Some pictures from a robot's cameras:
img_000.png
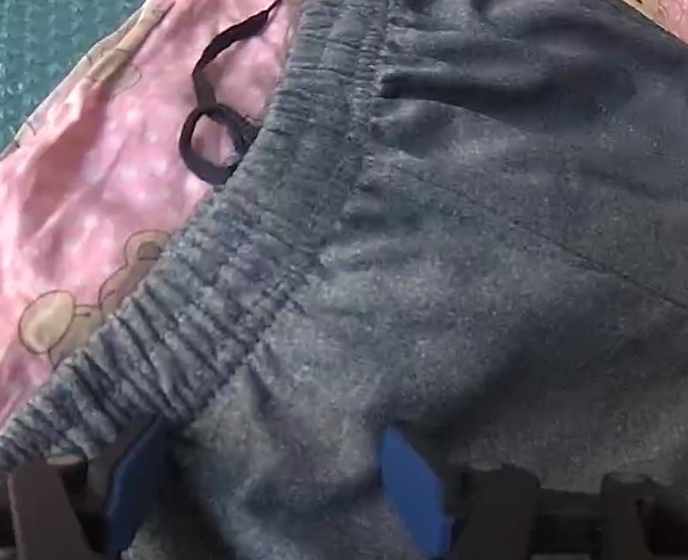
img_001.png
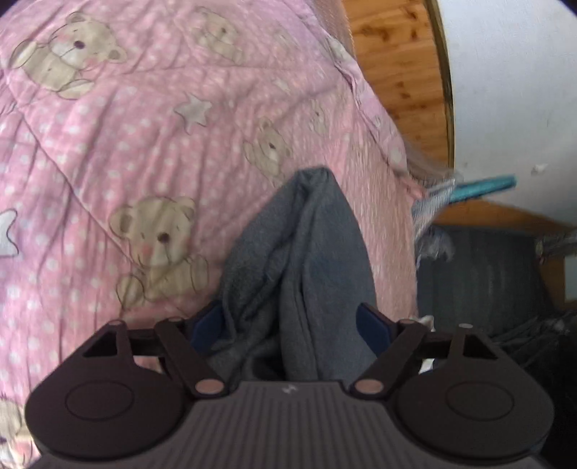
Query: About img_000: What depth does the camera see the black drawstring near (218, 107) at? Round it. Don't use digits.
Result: twenty-one centimetres
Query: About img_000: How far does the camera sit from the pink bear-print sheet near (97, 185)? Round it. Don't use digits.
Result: nineteen centimetres
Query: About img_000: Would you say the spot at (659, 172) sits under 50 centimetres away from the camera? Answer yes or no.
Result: yes
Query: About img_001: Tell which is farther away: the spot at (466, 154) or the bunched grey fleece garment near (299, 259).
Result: the spot at (466, 154)
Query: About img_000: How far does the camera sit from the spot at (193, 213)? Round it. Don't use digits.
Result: nineteen centimetres
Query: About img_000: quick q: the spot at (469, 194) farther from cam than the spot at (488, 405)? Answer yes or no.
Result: yes
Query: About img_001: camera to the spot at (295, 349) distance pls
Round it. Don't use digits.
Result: fifteen centimetres
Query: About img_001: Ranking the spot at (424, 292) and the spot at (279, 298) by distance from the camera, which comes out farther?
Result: the spot at (424, 292)
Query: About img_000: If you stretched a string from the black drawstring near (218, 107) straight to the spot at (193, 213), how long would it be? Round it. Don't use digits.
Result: four centimetres
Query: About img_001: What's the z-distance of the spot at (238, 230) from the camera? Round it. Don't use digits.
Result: seventeen centimetres
